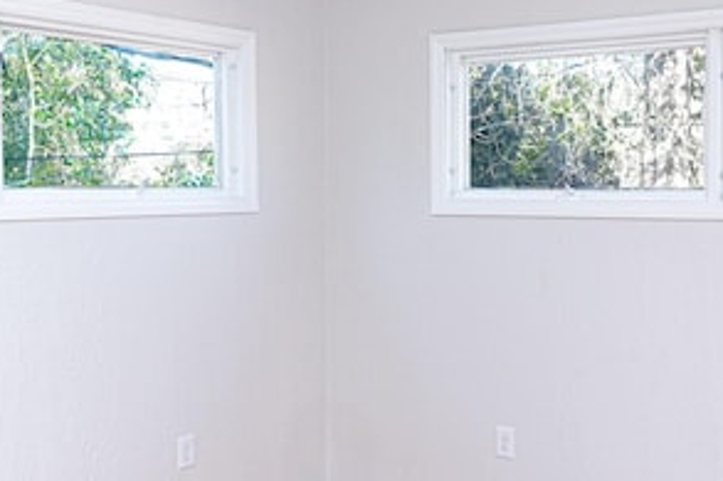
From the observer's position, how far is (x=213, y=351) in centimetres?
416

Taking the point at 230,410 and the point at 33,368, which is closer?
the point at 33,368

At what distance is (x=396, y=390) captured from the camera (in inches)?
176

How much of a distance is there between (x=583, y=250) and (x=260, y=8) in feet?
5.33

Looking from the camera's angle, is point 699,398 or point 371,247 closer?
point 699,398

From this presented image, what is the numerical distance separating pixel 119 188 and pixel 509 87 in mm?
1565

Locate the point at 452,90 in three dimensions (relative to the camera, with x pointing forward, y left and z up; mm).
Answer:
(4313, -376, 617)

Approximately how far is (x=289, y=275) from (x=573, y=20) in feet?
5.17

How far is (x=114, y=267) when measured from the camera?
3.78 metres

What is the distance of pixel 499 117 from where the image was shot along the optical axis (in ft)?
13.9

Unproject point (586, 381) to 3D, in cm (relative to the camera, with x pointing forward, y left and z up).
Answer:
(395, -84, -53)

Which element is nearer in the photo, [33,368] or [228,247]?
[33,368]

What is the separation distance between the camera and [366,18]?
4.49m

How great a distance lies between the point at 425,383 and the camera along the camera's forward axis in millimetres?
4389

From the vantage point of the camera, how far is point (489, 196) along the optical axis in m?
4.25

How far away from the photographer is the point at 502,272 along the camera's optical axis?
416 cm

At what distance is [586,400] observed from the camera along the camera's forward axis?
3.95m

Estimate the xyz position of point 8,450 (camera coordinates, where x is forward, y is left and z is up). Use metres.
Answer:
(3.45, 1.12, -0.67)

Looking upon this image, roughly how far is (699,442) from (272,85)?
217cm

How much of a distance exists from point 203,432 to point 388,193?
1.23 meters

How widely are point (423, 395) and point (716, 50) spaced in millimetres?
1805
